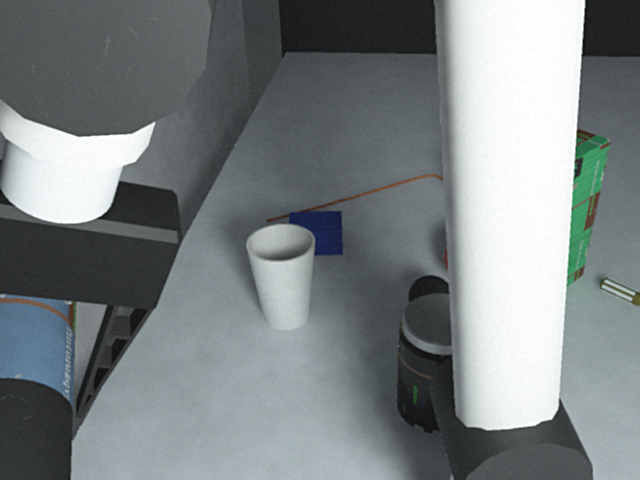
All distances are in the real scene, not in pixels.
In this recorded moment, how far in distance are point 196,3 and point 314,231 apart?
2.511 ft

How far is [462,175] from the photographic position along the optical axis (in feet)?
1.236

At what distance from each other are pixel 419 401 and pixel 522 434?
0.892 feet

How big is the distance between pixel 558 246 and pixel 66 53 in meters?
0.273

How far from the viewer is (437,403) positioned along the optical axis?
537 mm

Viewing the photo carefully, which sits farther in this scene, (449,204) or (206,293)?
(206,293)

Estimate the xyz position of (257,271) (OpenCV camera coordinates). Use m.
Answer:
(-0.075, 0.038, 0.853)

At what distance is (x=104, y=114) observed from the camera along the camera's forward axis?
27.2cm

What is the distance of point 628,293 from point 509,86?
0.670m

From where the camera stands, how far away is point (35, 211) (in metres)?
0.334

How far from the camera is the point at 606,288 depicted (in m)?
0.932

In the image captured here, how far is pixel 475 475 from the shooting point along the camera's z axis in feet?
1.532

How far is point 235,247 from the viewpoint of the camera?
1062mm

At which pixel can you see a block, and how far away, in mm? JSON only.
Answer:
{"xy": [322, 230], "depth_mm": 1014}

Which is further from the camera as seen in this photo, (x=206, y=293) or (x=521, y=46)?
(x=206, y=293)

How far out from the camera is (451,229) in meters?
0.409

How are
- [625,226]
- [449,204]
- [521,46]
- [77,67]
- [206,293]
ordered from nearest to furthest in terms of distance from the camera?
[77,67], [521,46], [449,204], [206,293], [625,226]

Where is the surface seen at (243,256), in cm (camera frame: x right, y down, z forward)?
(-11.2, 2.4, 104.2)
